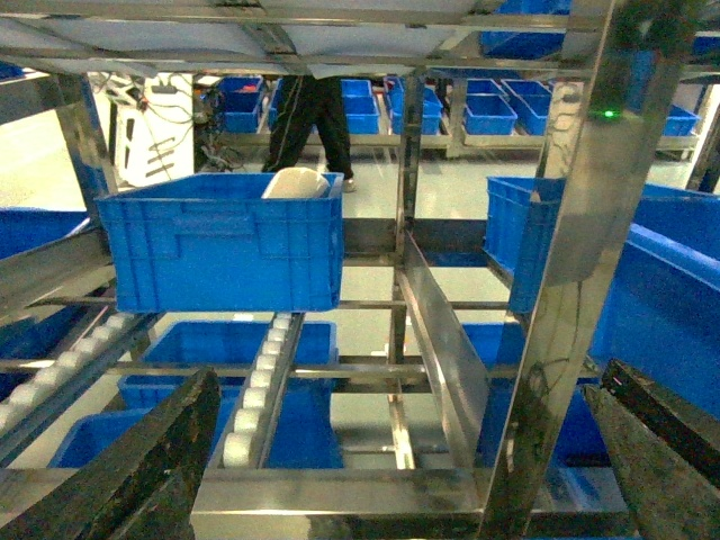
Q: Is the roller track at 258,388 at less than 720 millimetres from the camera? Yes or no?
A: Yes.
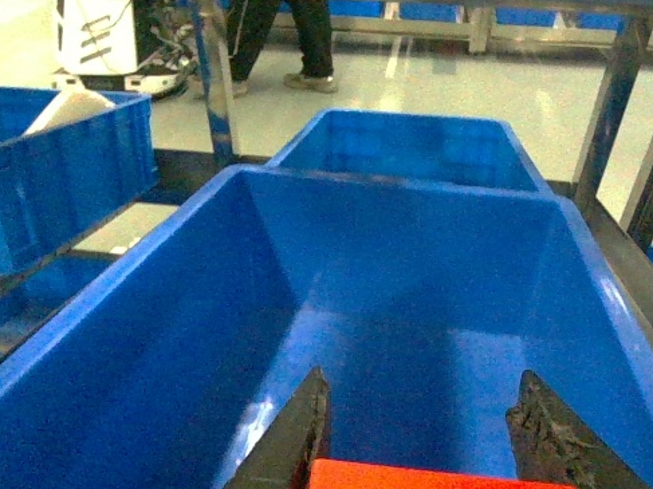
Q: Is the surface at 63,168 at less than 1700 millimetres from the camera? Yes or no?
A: Yes.
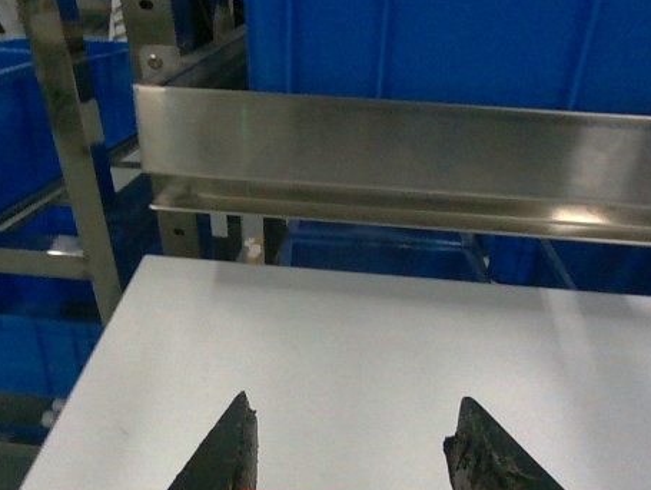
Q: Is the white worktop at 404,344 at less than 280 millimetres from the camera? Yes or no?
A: No.
